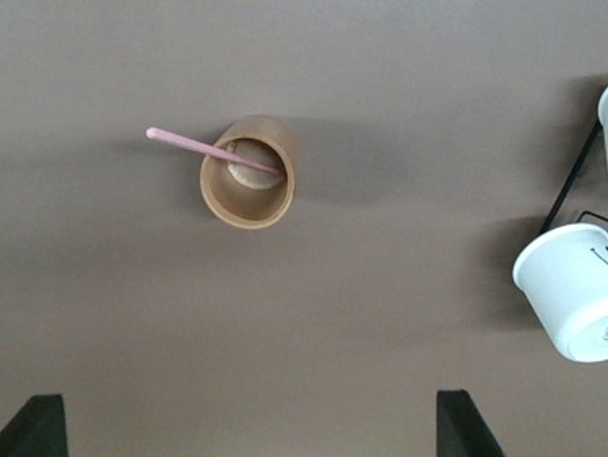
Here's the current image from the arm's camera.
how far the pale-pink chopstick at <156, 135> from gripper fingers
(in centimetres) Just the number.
32.9
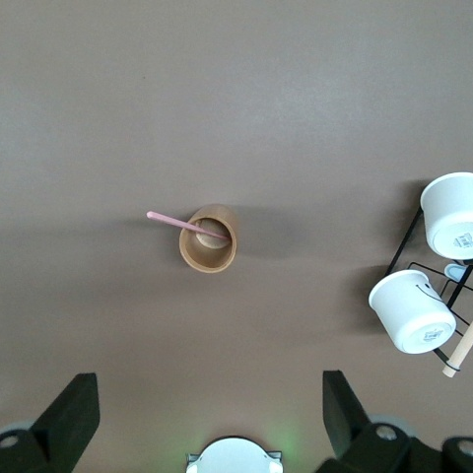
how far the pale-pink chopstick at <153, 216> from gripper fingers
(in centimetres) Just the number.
32.4
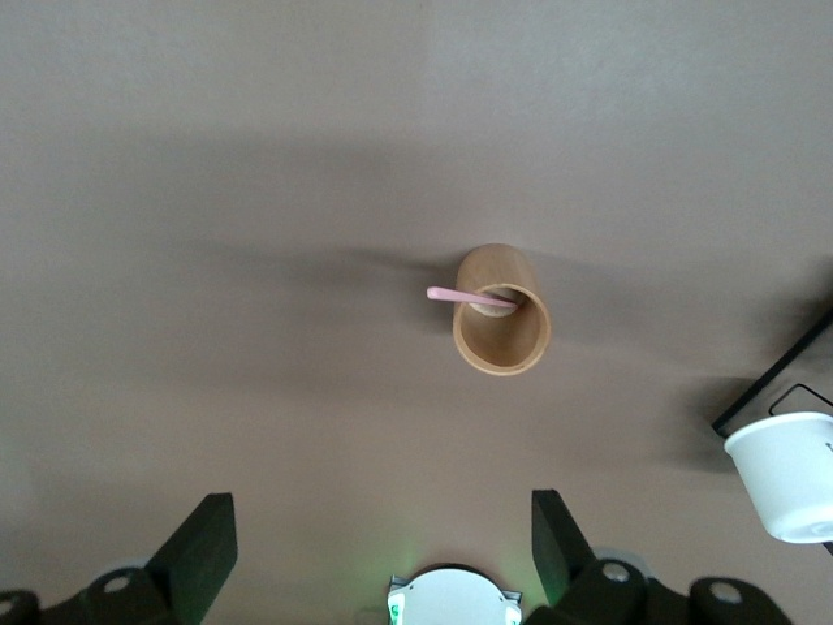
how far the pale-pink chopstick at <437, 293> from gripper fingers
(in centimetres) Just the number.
24.4
